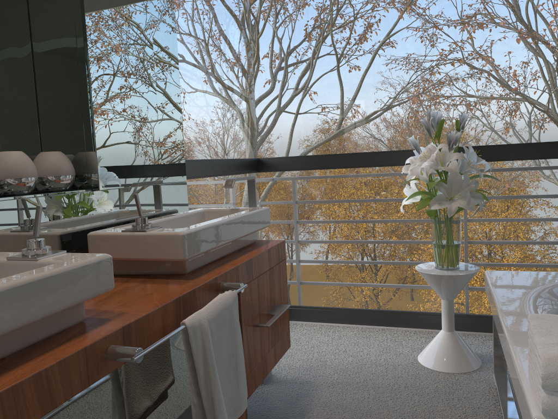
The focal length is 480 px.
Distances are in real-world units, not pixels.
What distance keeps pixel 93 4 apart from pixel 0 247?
87cm

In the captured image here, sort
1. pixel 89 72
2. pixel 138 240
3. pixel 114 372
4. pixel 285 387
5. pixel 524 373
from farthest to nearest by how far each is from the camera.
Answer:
pixel 285 387 → pixel 89 72 → pixel 138 240 → pixel 524 373 → pixel 114 372

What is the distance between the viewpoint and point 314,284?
290 inches

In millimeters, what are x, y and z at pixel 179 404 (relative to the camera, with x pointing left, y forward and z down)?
(280, 1354, 560)

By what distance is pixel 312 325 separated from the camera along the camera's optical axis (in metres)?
3.08

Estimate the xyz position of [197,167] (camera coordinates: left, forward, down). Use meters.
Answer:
(0.40, 2.39, -0.18)

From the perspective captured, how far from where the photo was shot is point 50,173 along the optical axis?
5.04ft

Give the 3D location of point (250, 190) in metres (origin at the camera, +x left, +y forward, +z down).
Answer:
(0.14, 2.30, -0.07)

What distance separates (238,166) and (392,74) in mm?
2642

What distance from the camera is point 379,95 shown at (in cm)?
492

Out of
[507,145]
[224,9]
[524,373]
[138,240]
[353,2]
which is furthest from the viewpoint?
[353,2]

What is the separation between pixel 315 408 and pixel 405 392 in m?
0.42

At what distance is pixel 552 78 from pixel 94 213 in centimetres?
1354

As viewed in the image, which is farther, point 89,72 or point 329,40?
point 329,40

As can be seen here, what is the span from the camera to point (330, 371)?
2.41 meters

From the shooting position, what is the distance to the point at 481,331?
9.25 feet

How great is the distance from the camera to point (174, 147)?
7.03 ft

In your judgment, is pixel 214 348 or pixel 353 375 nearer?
pixel 214 348

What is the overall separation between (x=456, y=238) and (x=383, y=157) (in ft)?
2.48

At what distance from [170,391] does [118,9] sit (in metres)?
1.34

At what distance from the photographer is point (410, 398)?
2.09 metres

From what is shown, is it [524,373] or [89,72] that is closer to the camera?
[524,373]

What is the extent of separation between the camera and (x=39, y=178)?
154 centimetres
